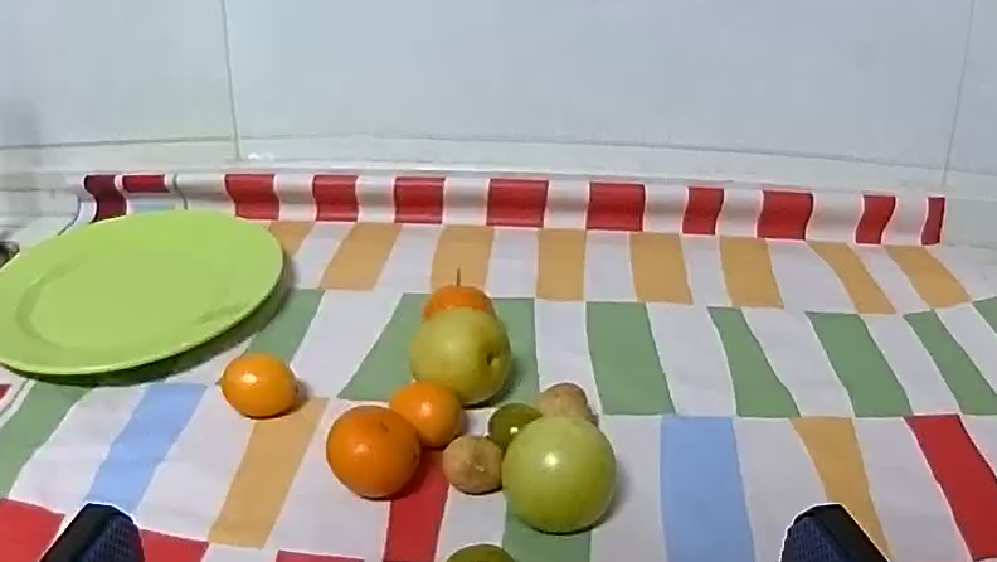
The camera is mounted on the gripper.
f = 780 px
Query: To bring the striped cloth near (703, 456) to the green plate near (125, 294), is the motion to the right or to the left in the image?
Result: left
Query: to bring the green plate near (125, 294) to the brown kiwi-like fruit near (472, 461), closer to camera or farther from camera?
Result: closer
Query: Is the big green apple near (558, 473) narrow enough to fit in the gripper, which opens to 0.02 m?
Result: nope
